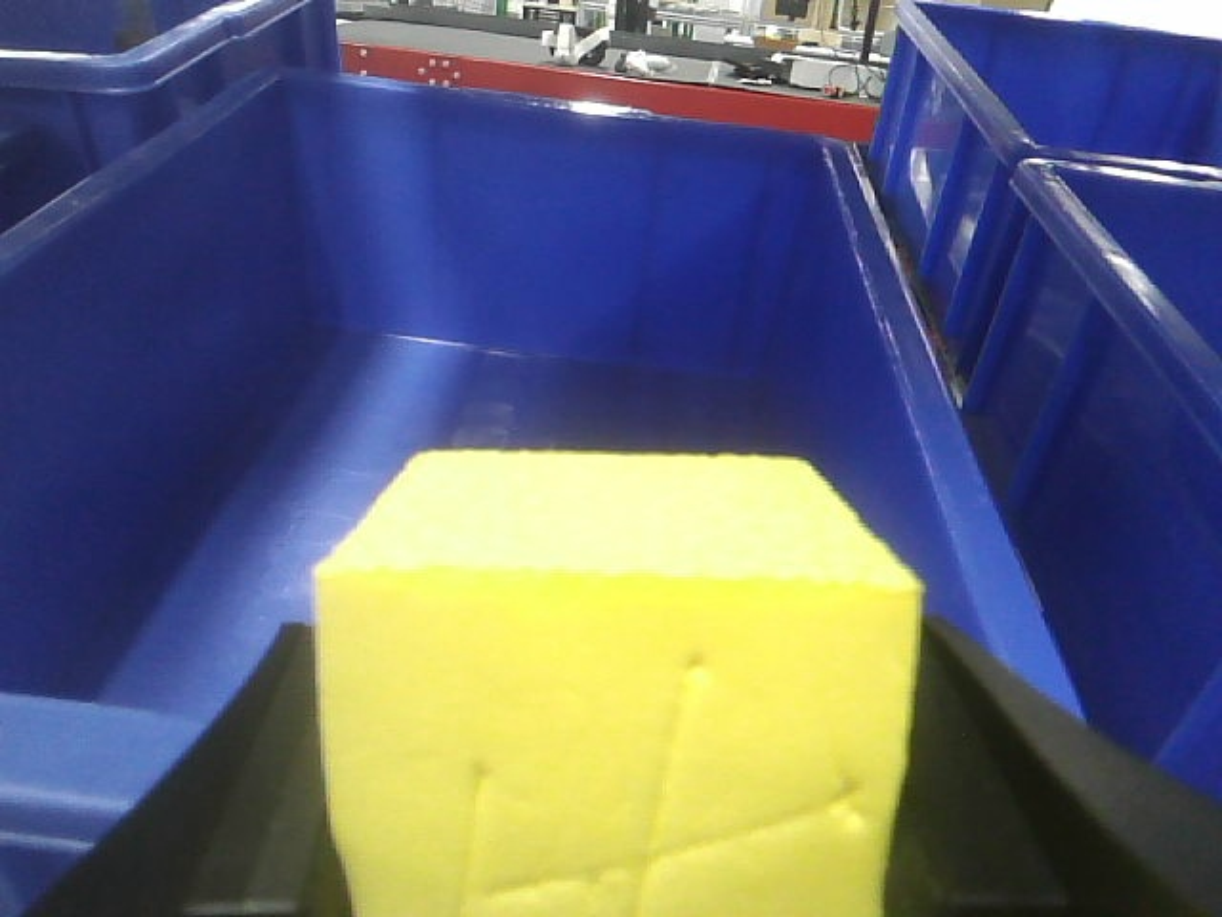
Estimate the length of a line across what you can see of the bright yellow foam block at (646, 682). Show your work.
Actual span ~ 5.0 cm
Edges: (317, 682), (915, 682)
Apparent span = 915 - 317 = 598 px
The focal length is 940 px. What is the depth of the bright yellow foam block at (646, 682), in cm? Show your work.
Distance from the camera = focal length * actual span / apparent span = 940 * 5.0 / 598 = 7.9 cm
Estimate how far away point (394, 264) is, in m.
0.63
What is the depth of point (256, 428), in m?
0.56
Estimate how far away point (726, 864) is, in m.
0.08
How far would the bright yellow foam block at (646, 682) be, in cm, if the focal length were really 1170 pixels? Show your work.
Distance from the camera = focal length * actual span / apparent span = 1170 * 5.0 / 598 = 9.8 cm
